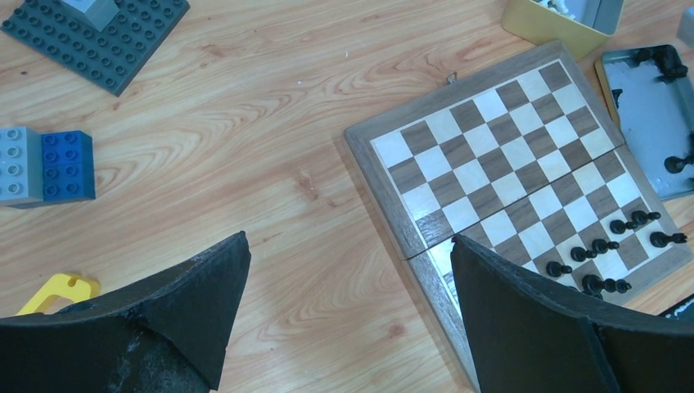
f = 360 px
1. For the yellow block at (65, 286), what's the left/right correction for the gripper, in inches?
9.8 in left.
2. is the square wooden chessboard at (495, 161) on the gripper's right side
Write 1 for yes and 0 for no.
1
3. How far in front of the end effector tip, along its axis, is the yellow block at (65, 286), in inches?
2.1 in.
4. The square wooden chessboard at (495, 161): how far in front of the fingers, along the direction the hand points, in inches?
7.3 in.
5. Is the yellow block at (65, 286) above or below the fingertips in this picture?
Below.
